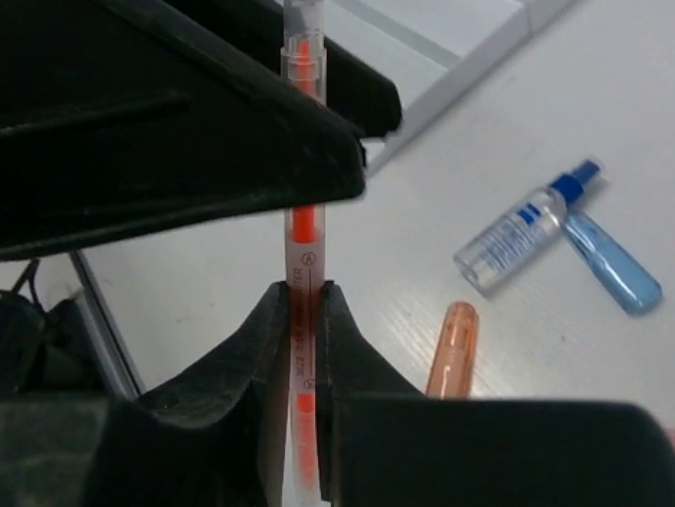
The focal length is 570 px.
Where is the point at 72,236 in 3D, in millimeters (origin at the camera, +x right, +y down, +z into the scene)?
(-53, -3, 111)

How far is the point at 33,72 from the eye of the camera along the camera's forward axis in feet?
0.338

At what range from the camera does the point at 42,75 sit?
0.103 meters

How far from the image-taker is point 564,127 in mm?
468

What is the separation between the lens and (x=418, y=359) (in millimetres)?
420

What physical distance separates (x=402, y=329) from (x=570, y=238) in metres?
0.141

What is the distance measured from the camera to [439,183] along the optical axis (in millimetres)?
486

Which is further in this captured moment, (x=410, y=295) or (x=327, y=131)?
(x=410, y=295)

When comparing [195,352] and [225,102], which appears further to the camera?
[195,352]

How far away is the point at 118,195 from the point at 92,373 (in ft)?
1.483

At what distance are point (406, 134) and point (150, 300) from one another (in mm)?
288

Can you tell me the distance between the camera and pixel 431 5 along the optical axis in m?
0.591

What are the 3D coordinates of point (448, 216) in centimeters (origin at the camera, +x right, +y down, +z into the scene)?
(9.1, -3.1, 46.7)

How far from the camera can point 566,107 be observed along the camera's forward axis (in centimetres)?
47.6

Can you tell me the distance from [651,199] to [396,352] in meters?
0.218

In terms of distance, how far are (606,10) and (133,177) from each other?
1.755 feet

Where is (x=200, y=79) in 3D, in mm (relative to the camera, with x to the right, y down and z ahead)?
(-25, -31, 101)

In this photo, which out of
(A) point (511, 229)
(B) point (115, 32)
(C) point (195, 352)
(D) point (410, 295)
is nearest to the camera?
(B) point (115, 32)

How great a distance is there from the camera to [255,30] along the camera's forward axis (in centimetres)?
13.5

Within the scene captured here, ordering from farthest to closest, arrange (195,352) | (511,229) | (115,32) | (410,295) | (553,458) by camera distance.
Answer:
(195,352)
(410,295)
(511,229)
(115,32)
(553,458)

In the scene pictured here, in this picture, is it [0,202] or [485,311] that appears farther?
[485,311]

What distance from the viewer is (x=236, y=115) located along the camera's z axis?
103 mm

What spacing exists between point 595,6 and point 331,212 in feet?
1.026
